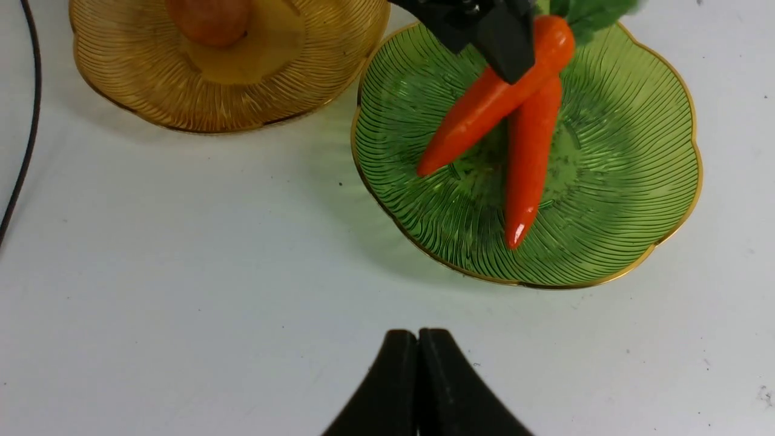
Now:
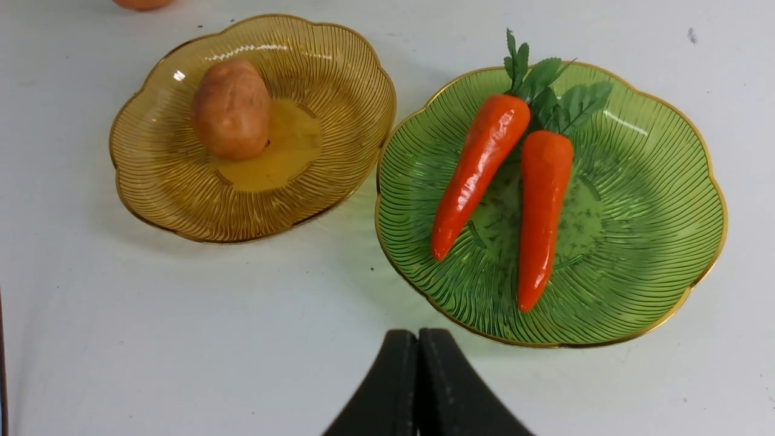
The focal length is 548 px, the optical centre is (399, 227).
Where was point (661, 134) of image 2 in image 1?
[652, 91]
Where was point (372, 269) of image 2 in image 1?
[340, 184]
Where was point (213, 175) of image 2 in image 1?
[181, 59]
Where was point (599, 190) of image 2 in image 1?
[581, 139]
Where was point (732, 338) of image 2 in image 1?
[681, 299]
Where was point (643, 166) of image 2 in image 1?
[628, 121]
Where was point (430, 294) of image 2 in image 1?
[398, 216]
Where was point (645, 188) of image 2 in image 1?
[626, 143]
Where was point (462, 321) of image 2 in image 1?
[427, 247]
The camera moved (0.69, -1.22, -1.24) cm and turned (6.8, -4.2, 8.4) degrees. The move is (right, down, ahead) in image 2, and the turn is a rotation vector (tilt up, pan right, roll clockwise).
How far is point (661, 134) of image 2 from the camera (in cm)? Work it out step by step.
Same point in image 1: (652, 91)
Lens distortion: small
Without the rotation = (652, 91) rotated by (-6.8, 4.2, -8.4) degrees = (676, 116)
Parallax in y = 116 - 134 = -18 px
Pixels from centre = 116 - 227 = -111 px
Depth = (focal length * move down - pixels from centre * move ahead) / parallax = (548 * (-1.22) - (-111) * (-1.24)) / (-18) = (-668.56 - 137.64) / (-18) = -806.2 / (-18) = 44.8 cm
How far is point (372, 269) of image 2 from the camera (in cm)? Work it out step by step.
Same point in image 1: (340, 184)
Lens distortion: small
Without the rotation = (340, 184) rotated by (-6.8, 4.2, -8.4) degrees = (379, 255)
Parallax in y = 255 - 269 = -14 px
Pixels from centre = 255 - 227 = 28 px
Depth = (focal length * move down - pixels from centre * move ahead) / parallax = (548 * (-1.22) - 28 * (-1.24)) / (-14) = (-668.56 - (-34.72)) / (-14) = -633.84 / (-14) = 45.3 cm
